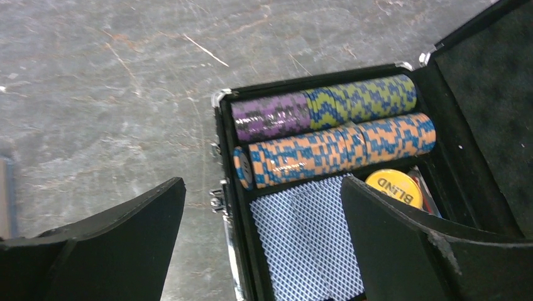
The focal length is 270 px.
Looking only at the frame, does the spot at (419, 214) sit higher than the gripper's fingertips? no
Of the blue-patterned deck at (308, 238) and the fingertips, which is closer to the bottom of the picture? the blue-patterned deck at (308, 238)
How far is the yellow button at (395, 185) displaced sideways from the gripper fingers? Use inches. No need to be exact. right by 5 inches
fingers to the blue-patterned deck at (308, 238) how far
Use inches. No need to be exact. 4 inches
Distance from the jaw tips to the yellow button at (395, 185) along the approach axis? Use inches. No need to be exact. 2 inches
